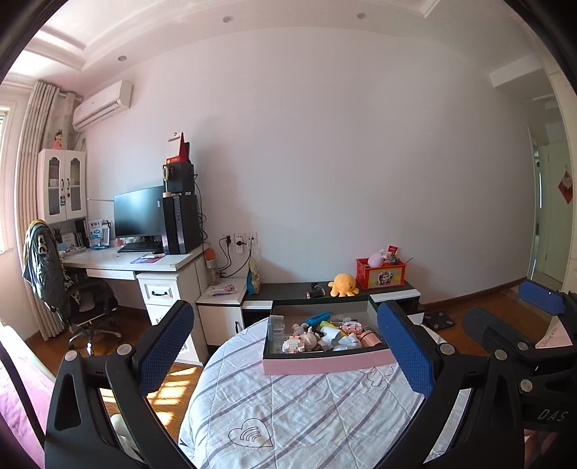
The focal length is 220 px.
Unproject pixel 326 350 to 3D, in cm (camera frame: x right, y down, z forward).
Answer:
(9.5, 24.9, 44.3)

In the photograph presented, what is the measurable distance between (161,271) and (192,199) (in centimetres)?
55.2

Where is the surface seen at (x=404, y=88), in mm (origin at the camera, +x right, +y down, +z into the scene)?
(1040, -1291, 1390)

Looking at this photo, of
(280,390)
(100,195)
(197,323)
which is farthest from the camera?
(100,195)

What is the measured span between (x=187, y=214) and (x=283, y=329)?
3.764ft

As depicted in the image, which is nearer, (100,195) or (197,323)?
(197,323)

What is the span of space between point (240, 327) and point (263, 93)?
5.523 ft

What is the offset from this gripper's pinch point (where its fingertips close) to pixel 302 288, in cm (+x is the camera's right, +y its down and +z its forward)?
(12.9, 32.3, 142.1)

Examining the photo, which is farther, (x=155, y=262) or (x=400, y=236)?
(x=400, y=236)

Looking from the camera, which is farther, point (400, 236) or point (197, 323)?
point (400, 236)

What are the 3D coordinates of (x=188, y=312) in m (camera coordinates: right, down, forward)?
(-0.048, 0.037, 0.099)

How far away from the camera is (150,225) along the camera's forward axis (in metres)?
1.462

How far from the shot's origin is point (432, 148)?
4.822 feet

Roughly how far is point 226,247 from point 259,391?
1.352 metres

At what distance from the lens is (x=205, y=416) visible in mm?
272

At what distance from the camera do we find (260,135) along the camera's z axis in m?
1.502

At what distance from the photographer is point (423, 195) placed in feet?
5.047

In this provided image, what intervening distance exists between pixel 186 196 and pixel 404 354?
1.470 metres

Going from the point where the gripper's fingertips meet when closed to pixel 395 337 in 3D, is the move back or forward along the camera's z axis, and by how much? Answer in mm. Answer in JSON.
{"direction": "back", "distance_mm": 44}

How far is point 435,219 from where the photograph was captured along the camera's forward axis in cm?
156.5

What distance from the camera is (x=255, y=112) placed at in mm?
1472

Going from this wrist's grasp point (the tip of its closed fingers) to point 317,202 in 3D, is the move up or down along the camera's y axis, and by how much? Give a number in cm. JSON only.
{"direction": "up", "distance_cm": 28.7}

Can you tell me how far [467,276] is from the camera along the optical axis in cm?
164.2

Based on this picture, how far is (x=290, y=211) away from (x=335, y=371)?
128.6 centimetres

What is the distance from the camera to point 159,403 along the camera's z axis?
857 mm

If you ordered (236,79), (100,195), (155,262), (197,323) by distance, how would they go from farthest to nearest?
(100,195)
(236,79)
(197,323)
(155,262)

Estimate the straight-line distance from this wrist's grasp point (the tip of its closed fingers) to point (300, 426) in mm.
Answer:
296
